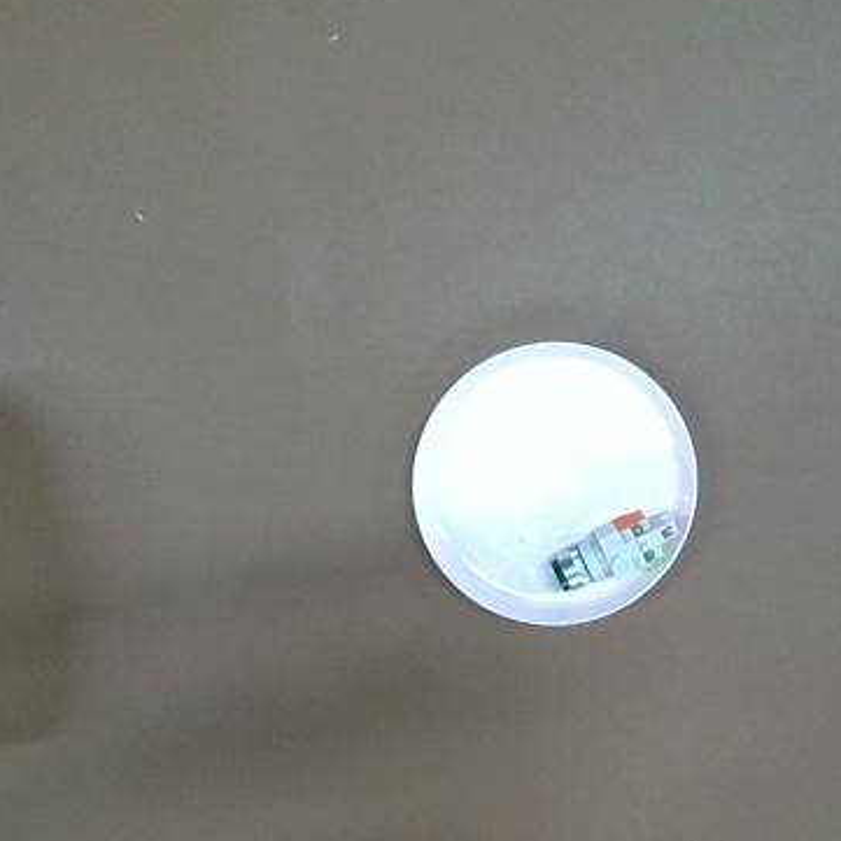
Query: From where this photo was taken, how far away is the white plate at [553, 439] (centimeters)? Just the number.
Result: 59.3
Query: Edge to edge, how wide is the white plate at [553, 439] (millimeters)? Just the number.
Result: 184
